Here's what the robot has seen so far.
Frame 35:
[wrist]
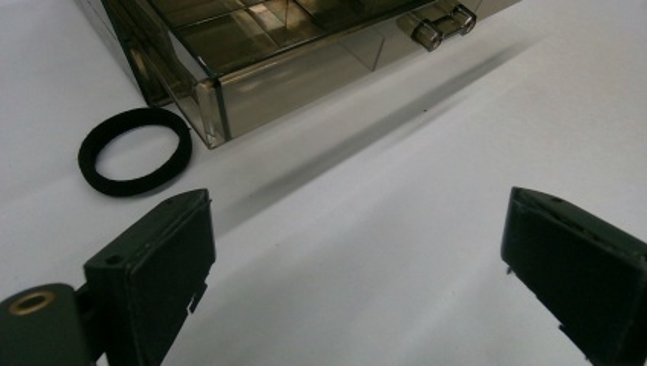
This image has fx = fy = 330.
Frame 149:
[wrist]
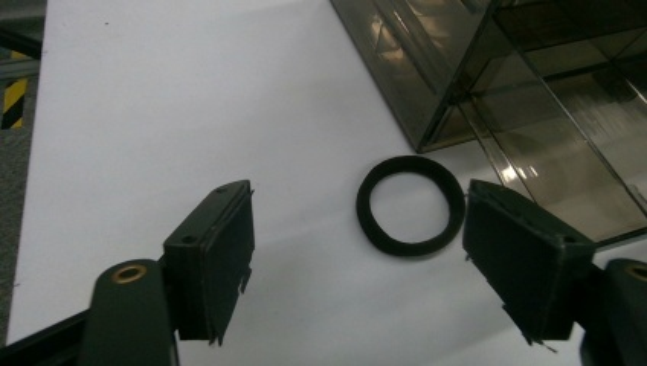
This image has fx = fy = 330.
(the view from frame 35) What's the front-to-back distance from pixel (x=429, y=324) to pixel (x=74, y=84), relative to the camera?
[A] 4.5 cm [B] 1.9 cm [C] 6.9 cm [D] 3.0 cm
A
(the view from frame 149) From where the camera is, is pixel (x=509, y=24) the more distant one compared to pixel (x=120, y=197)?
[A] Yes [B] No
B
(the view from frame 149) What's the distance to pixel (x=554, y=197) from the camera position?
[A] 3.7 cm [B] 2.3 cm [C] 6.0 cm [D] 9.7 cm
D
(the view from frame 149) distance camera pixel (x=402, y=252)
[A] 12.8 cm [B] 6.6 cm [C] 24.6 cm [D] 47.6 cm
A
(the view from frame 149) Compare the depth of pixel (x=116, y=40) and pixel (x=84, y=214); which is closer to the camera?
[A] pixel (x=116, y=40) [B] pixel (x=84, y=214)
B
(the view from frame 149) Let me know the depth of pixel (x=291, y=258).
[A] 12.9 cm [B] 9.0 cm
A
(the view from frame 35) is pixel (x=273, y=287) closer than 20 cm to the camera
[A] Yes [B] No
A
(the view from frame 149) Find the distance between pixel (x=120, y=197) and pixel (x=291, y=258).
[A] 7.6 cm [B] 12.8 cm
A
